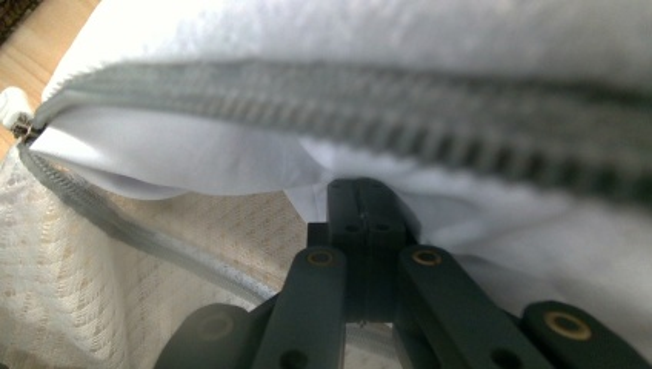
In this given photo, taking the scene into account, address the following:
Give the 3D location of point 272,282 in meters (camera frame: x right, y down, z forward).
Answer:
(-0.018, 0.034, 0.116)

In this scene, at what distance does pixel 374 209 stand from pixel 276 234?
53mm

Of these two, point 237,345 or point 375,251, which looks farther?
point 375,251

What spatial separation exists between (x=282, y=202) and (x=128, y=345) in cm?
8.8

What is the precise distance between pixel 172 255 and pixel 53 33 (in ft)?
0.439

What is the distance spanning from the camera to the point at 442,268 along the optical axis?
67 mm

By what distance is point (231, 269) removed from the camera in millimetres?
131

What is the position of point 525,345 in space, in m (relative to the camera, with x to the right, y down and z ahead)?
(0.029, 0.023, 0.048)

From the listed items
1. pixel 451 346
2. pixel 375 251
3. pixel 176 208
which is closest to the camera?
pixel 451 346

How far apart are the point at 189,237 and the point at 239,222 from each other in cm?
2.2

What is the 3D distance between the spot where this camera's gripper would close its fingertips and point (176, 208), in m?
0.071

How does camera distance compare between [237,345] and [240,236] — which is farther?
[240,236]

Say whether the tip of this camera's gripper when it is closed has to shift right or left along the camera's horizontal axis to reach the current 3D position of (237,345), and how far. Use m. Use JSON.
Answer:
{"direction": "left", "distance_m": 0.023}

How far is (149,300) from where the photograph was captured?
0.441 ft

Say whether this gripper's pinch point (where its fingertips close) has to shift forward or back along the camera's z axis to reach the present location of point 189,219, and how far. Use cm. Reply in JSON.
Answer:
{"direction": "forward", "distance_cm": 2.1}

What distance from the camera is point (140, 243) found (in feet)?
0.423

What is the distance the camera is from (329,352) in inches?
1.88

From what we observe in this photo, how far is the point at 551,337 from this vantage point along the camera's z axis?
52 millimetres

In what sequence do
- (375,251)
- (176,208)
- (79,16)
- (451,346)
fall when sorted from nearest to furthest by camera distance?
(451,346)
(375,251)
(176,208)
(79,16)

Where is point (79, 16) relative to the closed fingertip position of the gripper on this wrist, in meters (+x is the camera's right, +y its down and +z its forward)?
(-0.134, -0.092, 0.056)

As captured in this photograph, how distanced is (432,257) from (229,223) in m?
0.088

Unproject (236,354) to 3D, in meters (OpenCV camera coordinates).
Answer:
(-0.014, 0.026, 0.050)

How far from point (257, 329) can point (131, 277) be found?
0.106 metres

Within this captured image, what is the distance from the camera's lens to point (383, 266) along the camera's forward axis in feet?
0.263

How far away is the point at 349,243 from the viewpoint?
8.0cm

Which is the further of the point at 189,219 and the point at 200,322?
the point at 189,219

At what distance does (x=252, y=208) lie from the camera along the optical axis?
0.128m
